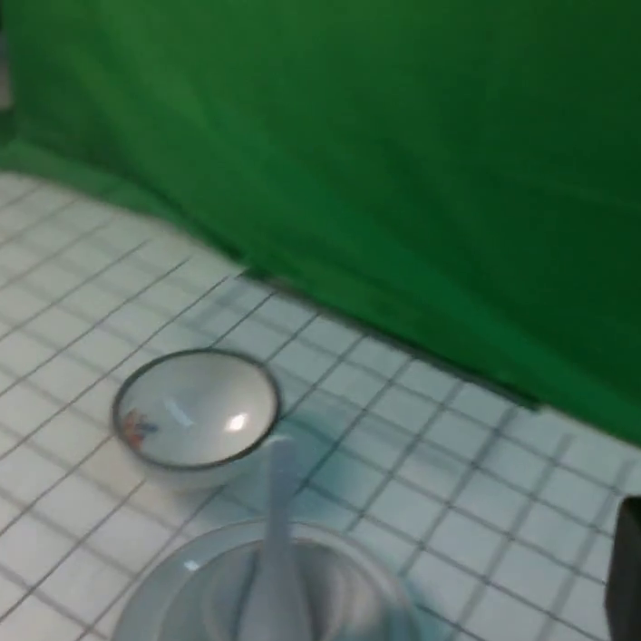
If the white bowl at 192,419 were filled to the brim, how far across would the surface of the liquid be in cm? 10
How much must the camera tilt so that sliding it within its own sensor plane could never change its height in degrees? 48
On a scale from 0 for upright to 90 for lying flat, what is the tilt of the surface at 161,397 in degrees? 46
